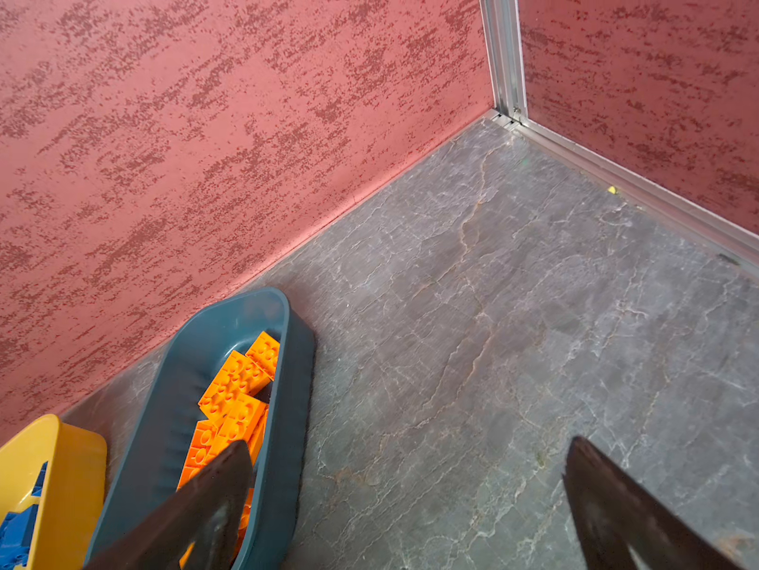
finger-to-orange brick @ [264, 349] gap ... 317 mm
